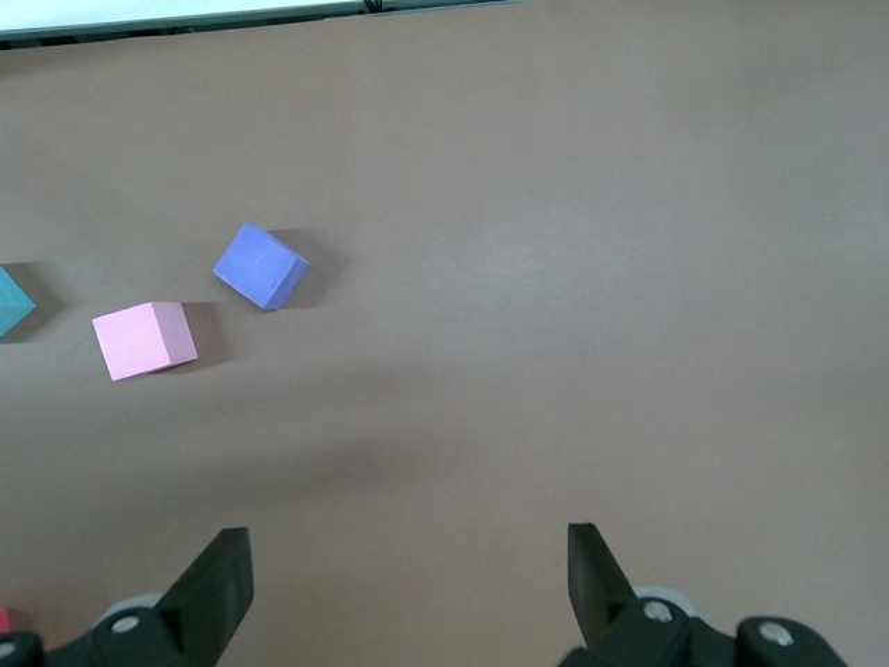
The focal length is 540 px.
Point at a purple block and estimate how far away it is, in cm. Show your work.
Position in the image: (257, 264)
Edges: (243, 293), (279, 241)
Size in pixels = √((279 − 243)² + (293 − 241)²) = 63 px
Real size ≈ 6.0 cm
Depth = focal length × real size / size in pixels = 540 × 6.0 / 63 = 51.4 cm
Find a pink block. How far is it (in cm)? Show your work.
Position in the image: (143, 339)
Edges: (135, 306), (154, 370)
Size in pixels = √((154 − 135)² + (370 − 306)²) = 67 px
Real size ≈ 6.2 cm
Depth = focal length × real size / size in pixels = 540 × 6.2 / 67 = 50.0 cm
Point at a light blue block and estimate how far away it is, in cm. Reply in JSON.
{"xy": [17, 305], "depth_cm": 53.3}
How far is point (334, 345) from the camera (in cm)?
56.8
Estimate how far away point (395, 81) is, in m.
0.55
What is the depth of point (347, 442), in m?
0.57
